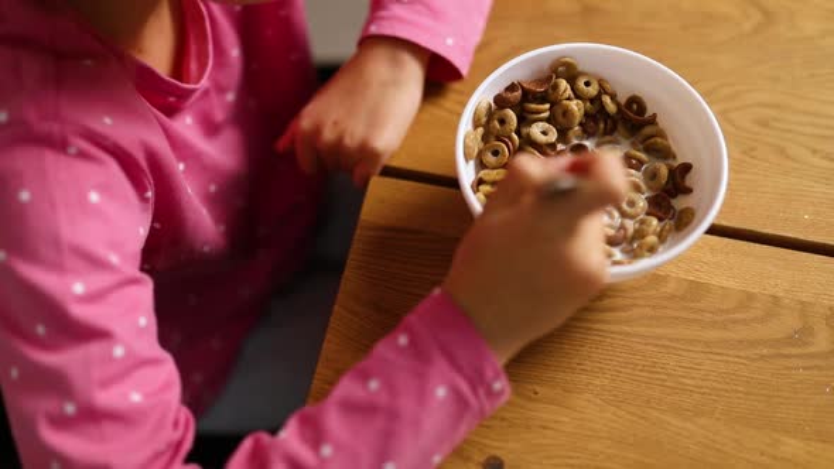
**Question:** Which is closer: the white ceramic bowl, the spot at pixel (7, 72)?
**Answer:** spot at pixel (7, 72)

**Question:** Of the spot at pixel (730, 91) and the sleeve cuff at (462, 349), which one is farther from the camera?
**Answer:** spot at pixel (730, 91)

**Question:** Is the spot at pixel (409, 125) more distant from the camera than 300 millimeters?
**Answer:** yes

